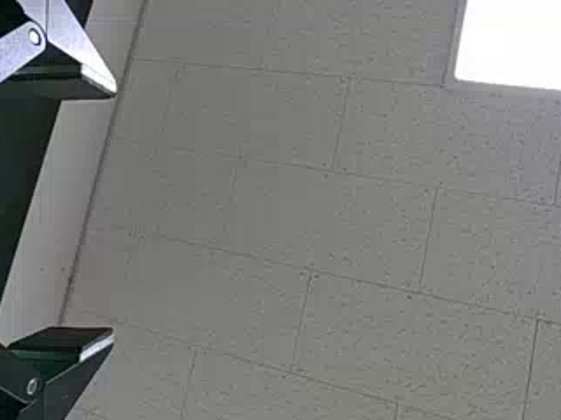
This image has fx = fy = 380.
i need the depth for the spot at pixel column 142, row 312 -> Its depth is about 119.7 cm.
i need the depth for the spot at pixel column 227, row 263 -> Its depth is about 115.4 cm.
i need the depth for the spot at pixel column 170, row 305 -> Its depth is about 117.7 cm.
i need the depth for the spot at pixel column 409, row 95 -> Its depth is about 109.9 cm.
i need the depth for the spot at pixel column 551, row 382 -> Its depth is about 90.8 cm.
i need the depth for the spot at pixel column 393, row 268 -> Its depth is about 103.9 cm.
